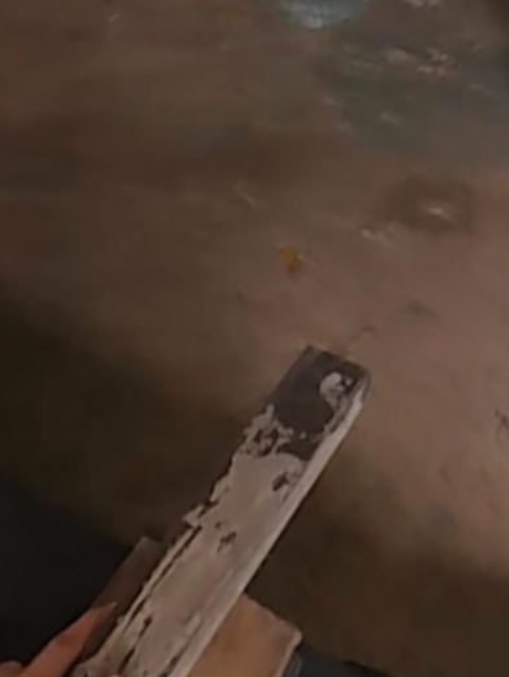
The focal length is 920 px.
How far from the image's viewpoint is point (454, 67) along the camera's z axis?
3.624 feet

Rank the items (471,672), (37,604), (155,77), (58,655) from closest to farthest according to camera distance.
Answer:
1. (58,655)
2. (37,604)
3. (471,672)
4. (155,77)

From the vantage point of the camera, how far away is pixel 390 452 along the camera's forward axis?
82.0cm

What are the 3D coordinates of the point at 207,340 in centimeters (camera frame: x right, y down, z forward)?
(-4.6, 0.2, 91.4)

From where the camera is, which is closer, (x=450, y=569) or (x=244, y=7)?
(x=450, y=569)

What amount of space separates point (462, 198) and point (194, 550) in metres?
0.581

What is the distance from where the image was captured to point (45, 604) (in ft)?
2.074

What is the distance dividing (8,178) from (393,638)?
2.086 ft

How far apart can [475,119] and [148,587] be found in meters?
0.727

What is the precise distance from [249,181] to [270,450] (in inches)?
19.71

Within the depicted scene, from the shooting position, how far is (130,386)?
0.898 metres

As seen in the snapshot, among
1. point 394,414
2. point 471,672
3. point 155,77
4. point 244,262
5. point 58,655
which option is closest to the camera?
point 58,655

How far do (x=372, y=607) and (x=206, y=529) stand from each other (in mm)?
252

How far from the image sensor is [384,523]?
788mm

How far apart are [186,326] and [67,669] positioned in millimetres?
456

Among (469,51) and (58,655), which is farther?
(469,51)

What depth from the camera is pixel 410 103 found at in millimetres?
1087

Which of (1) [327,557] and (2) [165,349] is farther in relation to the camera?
(2) [165,349]

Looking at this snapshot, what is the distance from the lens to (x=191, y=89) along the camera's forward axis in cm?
113.4

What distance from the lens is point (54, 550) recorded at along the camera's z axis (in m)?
0.647

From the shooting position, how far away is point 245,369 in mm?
889

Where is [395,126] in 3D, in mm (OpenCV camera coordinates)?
(167, -251, 1065)

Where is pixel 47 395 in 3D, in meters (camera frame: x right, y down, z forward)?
(-0.198, 0.054, 0.896)
